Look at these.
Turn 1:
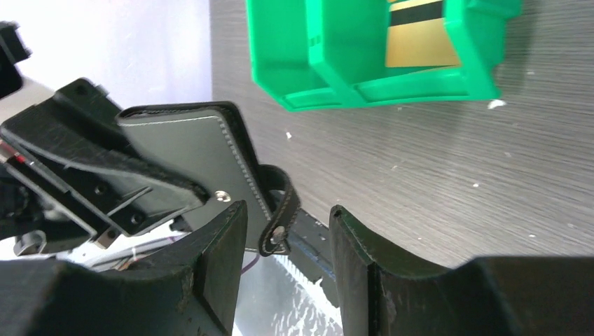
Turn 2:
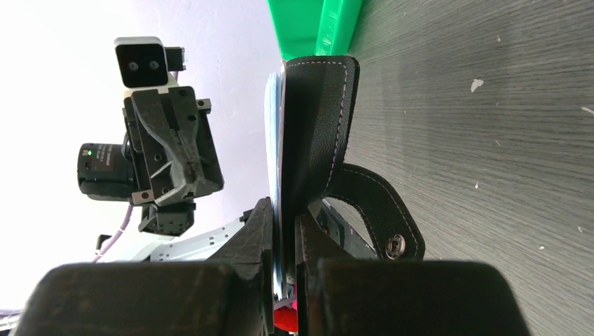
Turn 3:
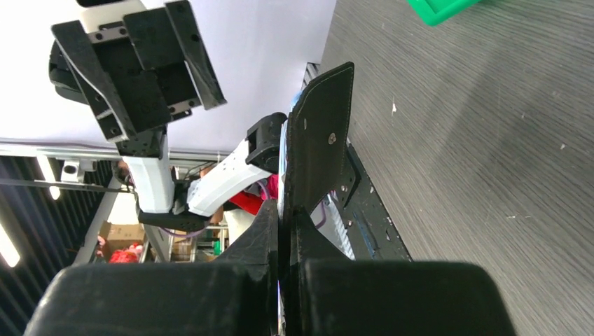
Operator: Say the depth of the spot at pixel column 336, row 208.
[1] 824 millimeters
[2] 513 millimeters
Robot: [2] 513 millimeters
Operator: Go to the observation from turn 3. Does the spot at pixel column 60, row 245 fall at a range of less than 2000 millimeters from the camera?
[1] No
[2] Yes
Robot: [1] No
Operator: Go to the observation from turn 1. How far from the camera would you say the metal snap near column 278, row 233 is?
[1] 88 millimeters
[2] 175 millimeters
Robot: [2] 175 millimeters
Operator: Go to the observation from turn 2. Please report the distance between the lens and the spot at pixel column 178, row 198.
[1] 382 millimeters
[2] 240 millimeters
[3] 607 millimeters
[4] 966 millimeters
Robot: [2] 240 millimeters
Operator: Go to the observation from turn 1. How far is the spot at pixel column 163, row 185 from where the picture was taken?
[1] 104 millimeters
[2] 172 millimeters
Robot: [2] 172 millimeters
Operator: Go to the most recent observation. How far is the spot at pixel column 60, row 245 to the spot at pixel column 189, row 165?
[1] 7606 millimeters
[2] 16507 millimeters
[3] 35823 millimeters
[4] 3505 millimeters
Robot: [4] 3505 millimeters
